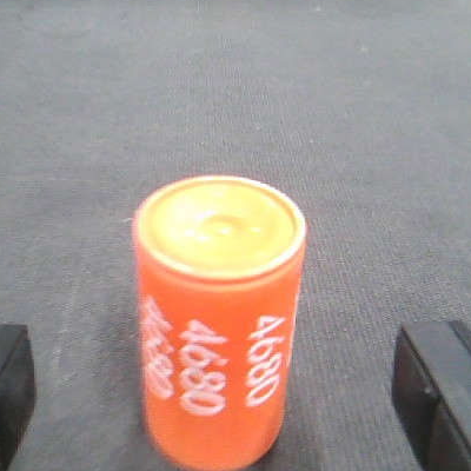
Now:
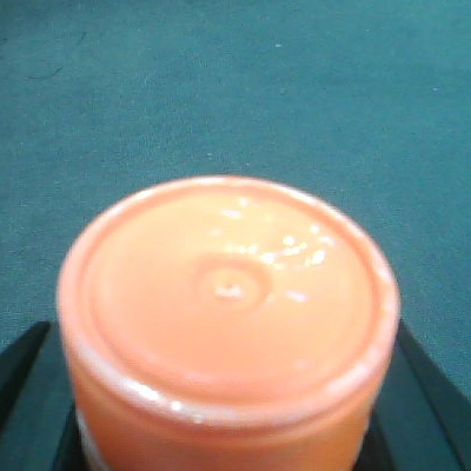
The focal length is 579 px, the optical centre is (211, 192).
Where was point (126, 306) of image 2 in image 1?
moved
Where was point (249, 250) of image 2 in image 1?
moved
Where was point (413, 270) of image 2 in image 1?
[458, 285]
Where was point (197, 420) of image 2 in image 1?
moved
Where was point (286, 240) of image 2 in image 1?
moved
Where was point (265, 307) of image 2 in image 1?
moved
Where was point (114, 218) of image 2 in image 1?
moved
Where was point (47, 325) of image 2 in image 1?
on the gripper
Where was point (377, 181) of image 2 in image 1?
[391, 175]
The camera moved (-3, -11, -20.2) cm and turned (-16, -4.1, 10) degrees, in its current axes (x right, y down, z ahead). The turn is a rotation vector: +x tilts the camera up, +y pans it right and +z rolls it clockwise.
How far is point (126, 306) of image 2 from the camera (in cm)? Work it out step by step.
In image 1: it moved, so can't triangulate
Depth by eye ~ 8.0 cm
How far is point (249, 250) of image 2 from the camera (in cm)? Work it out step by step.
In image 1: it moved, so can't triangulate
Depth by eye ~ 8.8 cm
